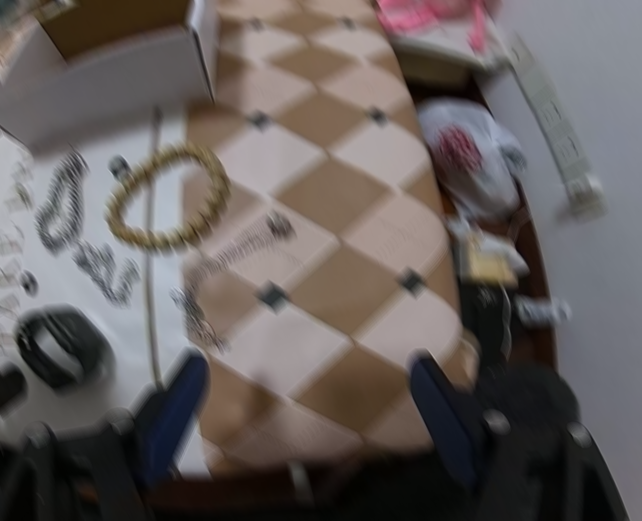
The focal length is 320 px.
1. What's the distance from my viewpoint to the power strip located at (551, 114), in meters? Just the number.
0.487
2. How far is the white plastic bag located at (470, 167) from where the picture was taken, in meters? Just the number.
0.542
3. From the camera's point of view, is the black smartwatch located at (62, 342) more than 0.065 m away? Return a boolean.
true
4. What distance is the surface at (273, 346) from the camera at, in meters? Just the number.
0.171
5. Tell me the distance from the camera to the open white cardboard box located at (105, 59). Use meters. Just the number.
0.127
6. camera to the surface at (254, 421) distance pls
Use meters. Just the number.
0.160
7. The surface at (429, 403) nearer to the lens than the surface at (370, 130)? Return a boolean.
true
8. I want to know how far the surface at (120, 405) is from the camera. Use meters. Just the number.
0.151
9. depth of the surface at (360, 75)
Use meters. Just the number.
0.216
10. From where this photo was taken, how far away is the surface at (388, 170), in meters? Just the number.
0.200
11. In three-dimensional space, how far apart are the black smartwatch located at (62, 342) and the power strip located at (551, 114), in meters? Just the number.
0.811
